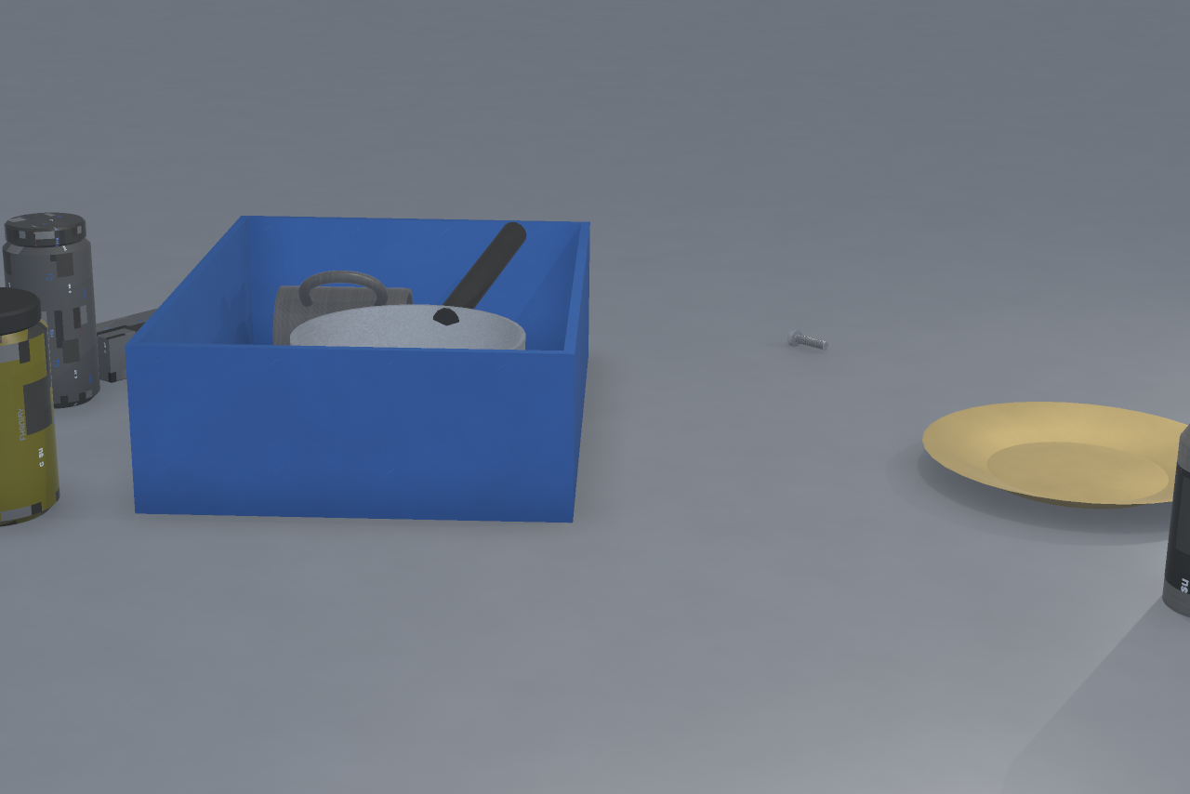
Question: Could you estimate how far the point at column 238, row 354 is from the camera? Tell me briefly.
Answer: Close to 1.32 m.

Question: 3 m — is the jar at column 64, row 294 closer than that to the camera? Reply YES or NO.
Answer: YES

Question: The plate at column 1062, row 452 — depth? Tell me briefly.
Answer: Looks like 1.49 m.

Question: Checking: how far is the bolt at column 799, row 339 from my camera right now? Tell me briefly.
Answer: About 1.76 m.

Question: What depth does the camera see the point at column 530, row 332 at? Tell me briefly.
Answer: Around 1.71 m.

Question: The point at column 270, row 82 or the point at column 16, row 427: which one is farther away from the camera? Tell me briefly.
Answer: The point at column 270, row 82 is farther.

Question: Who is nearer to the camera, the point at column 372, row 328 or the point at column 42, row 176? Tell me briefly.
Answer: Looks like the point at column 372, row 328.

